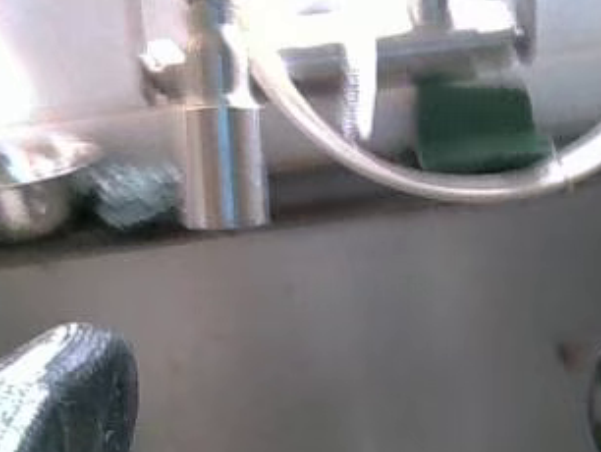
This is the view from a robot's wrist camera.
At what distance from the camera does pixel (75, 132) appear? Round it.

0.41m

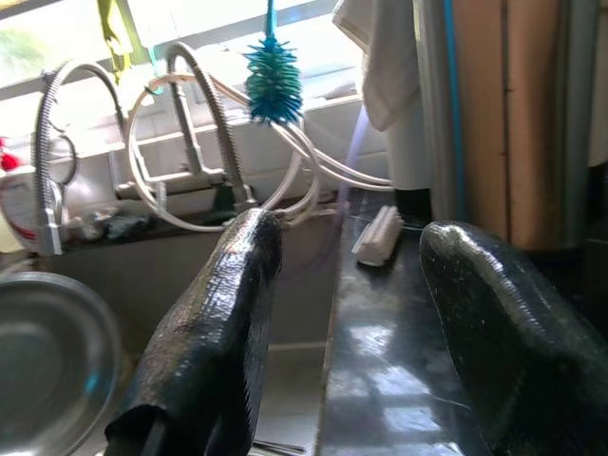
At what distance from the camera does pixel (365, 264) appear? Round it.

0.33m

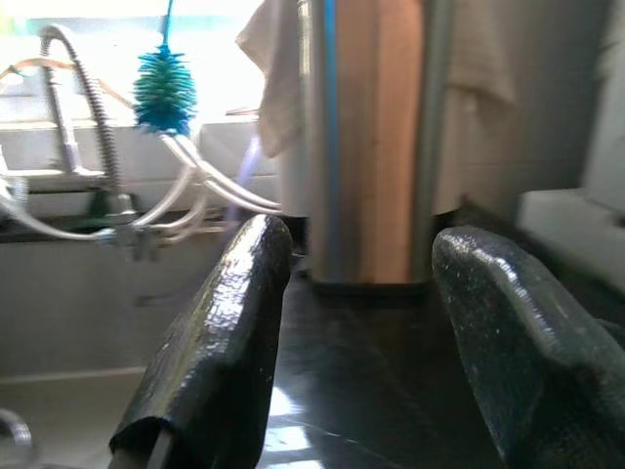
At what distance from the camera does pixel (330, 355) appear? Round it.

0.25m

